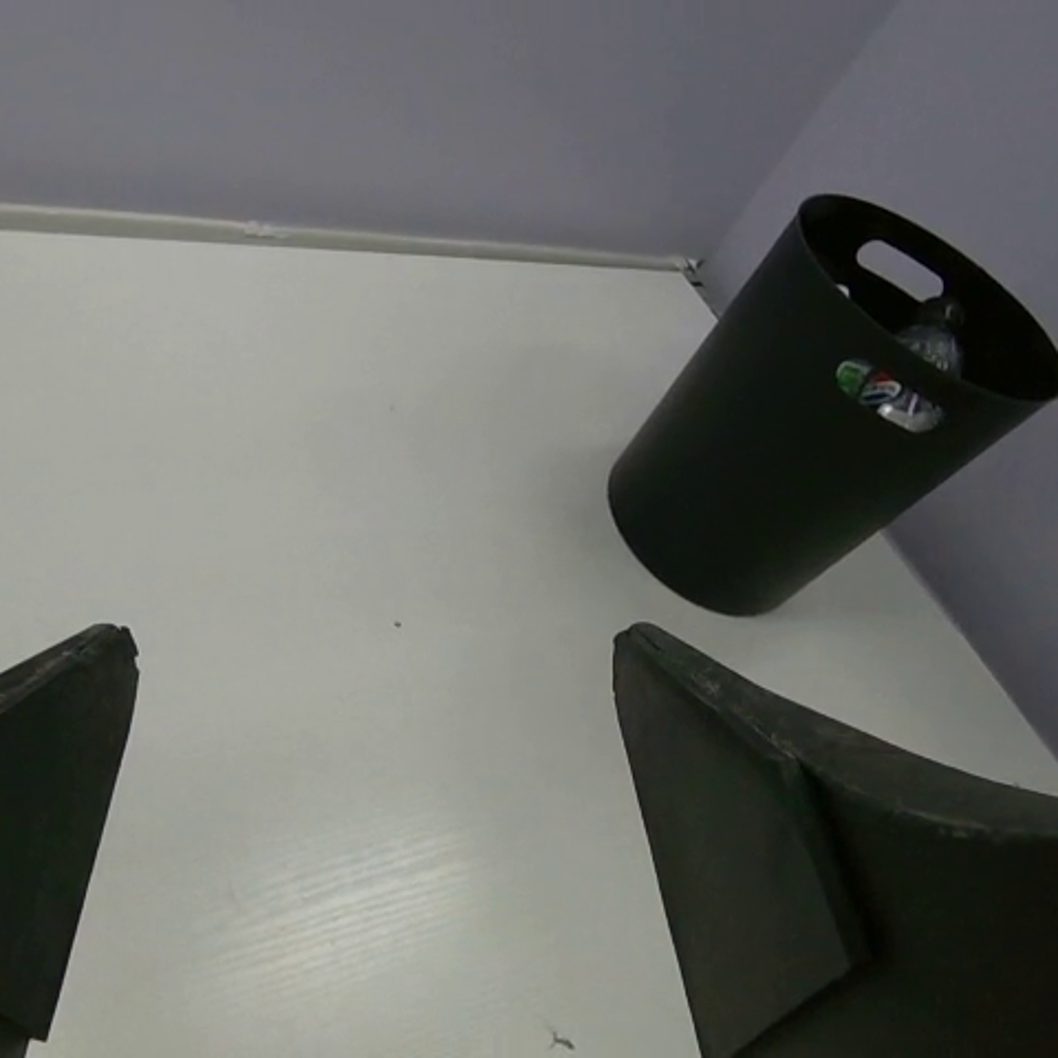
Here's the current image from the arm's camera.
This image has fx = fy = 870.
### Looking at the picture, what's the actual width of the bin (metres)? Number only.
0.171

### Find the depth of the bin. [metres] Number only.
0.559

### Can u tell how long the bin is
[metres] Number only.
0.300

